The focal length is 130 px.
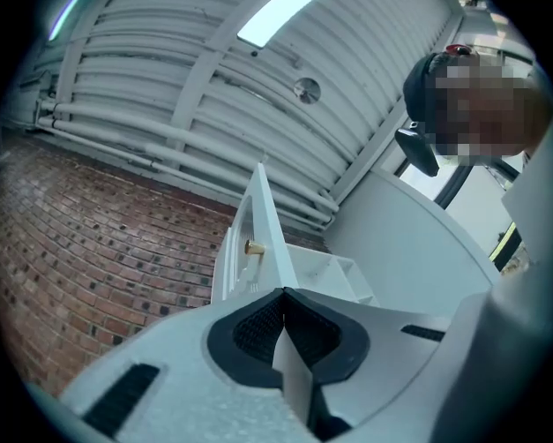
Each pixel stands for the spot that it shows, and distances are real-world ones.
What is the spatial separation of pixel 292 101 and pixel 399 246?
1.620m

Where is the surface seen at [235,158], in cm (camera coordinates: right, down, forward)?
(-29.5, -45.9, 89.6)

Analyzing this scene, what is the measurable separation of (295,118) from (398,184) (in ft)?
3.945

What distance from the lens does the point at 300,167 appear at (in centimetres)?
142.3

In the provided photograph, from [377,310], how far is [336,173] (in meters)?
1.767

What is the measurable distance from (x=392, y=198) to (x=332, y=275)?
100.1cm

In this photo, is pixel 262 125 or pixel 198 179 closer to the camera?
pixel 198 179

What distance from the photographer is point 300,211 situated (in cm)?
130.9

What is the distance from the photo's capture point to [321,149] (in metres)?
1.335

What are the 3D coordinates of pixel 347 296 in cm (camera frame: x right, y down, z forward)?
(40.8, 43.3, 65.0)

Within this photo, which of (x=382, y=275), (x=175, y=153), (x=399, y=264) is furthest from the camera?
(x=382, y=275)

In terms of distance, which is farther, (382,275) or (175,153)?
(382,275)

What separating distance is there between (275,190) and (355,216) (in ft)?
3.109

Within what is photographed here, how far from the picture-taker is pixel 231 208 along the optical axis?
3.821ft

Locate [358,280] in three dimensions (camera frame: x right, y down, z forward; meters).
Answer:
(0.621, 0.446, 0.870)

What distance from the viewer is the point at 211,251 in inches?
29.33

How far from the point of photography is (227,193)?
1.077 meters

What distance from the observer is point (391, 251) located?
37.62 inches

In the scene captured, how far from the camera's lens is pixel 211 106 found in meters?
0.889

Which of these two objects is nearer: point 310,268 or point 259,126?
point 310,268

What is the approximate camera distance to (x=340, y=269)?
76.7cm

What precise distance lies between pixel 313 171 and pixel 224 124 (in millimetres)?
1063

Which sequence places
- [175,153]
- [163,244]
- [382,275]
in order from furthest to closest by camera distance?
[382,275] > [175,153] > [163,244]
